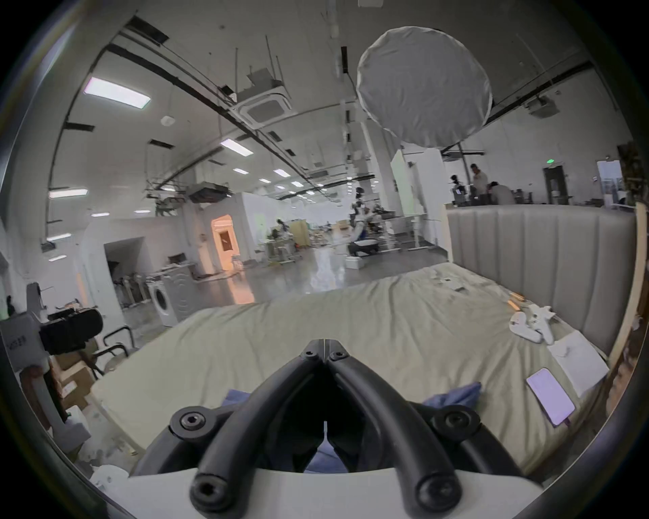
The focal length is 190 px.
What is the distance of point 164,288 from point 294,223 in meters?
5.79

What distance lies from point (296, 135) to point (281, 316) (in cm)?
803.6

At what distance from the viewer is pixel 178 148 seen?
4.83 meters

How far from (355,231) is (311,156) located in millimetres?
5246

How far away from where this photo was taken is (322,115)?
18.839 ft

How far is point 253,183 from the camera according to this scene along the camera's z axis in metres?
7.48

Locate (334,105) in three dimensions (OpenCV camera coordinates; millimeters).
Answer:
(347, -5345, 5233)

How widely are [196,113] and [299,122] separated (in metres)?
3.79

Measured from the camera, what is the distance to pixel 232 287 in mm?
4396

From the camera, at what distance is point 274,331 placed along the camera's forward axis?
0.81 meters

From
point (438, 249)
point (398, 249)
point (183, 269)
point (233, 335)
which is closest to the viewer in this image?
point (233, 335)

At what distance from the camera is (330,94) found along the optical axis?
4.61 metres

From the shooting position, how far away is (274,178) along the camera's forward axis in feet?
24.63

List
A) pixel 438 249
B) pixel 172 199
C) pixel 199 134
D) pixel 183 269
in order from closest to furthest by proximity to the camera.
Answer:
pixel 183 269
pixel 438 249
pixel 199 134
pixel 172 199

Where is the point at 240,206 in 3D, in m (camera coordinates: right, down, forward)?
(-3.312, -2.097, 6.932)

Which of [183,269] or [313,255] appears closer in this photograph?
[183,269]

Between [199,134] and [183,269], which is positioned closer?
[183,269]

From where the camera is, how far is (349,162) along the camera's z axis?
24.021 feet

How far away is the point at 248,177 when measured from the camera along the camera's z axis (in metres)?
7.33

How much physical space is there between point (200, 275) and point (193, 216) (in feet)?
8.04

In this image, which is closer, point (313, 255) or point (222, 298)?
point (222, 298)

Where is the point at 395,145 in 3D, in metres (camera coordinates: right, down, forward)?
(2.349, -3.782, 5.326)

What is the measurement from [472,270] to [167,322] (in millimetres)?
3692
